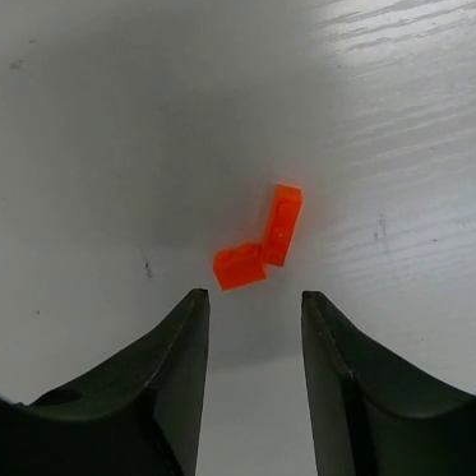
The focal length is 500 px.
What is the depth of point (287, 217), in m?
0.156
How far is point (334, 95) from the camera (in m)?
0.147
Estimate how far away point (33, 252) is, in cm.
16.9
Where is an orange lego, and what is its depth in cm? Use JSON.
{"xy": [286, 206], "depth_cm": 15.5}
